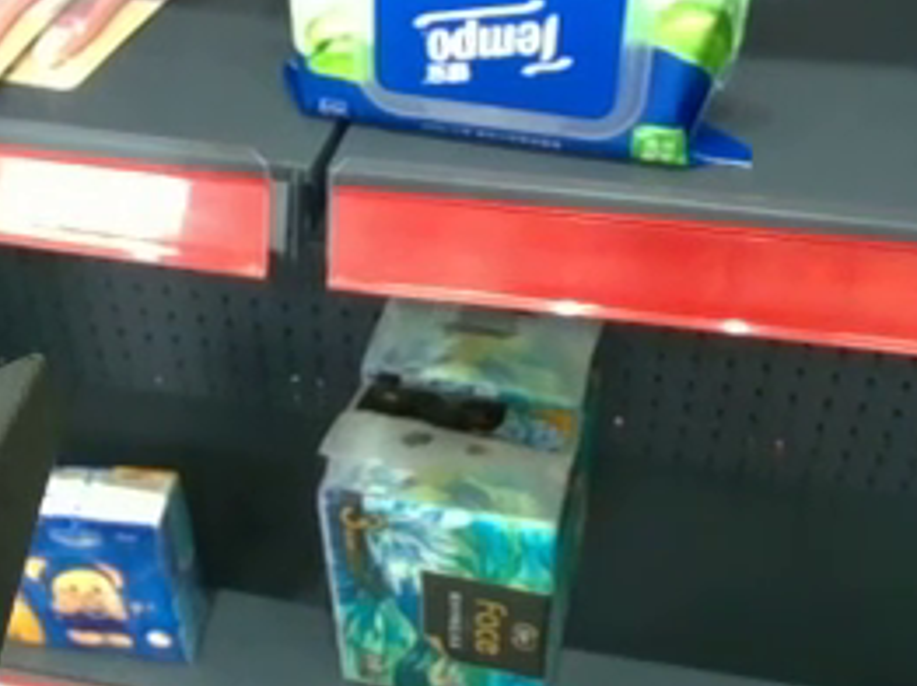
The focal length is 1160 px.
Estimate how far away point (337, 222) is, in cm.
44.3
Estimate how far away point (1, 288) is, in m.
0.893
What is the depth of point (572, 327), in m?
0.710
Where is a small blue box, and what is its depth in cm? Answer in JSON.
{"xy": [110, 565], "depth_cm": 68.0}
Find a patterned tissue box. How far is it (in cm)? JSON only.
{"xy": [460, 509], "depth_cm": 60.3}
